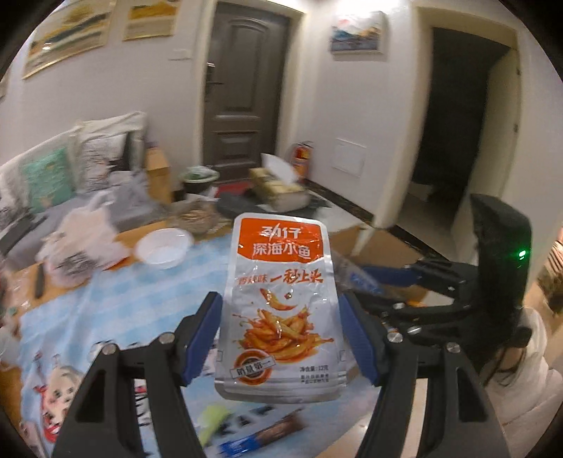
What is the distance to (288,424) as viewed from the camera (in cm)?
20.7

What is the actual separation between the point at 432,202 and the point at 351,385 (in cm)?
302.1

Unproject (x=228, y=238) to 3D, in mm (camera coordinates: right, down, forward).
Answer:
(-141, 0, 573)

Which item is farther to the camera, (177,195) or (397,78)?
(177,195)

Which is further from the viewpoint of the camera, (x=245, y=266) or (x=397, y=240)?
(x=397, y=240)

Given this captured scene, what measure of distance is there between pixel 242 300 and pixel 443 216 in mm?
2961

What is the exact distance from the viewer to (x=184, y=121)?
1404 millimetres

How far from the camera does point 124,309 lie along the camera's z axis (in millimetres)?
331

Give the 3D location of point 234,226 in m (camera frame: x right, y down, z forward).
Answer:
(-0.032, -0.009, 0.147)

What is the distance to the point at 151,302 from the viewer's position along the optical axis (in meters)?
0.362

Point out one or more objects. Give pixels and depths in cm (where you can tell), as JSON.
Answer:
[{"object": "white bowl", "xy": [163, 248], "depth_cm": 49.0}, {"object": "table", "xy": [115, 302], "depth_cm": 33.7}, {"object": "silver fish pouch", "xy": [279, 310], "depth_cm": 11.7}, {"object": "white bag", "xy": [80, 246]}, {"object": "dark bar", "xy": [264, 434]}, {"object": "green pack", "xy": [211, 420]}]

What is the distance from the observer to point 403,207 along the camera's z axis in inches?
84.68

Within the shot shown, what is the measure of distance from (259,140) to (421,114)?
5.308ft

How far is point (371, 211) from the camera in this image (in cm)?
170.1

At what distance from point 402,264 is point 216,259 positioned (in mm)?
401

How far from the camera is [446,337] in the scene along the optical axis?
0.311 feet

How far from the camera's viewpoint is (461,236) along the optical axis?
1494 millimetres
